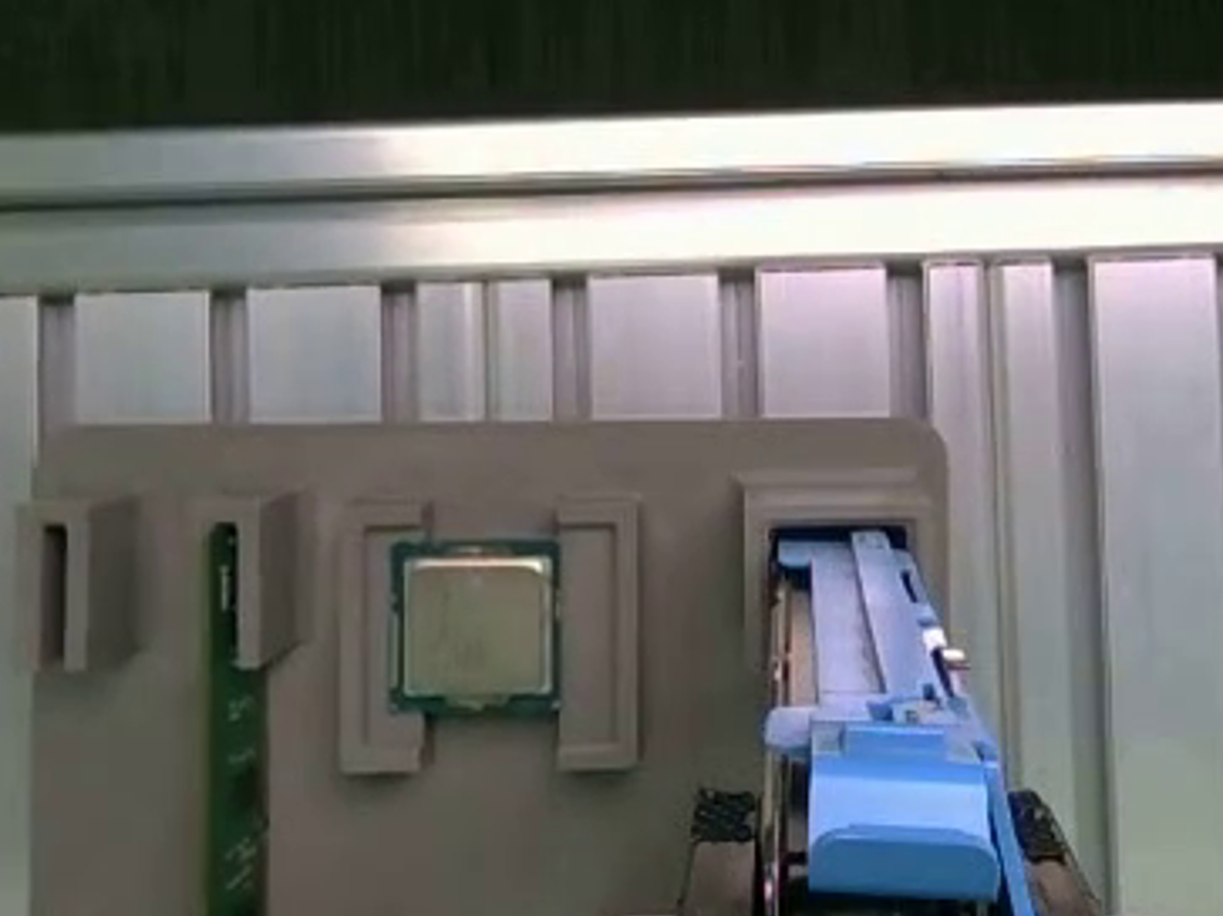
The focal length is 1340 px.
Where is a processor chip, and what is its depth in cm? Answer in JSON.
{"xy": [476, 638], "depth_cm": 28.9}
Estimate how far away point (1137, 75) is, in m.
1.153
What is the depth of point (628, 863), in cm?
29.9
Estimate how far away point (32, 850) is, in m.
0.295
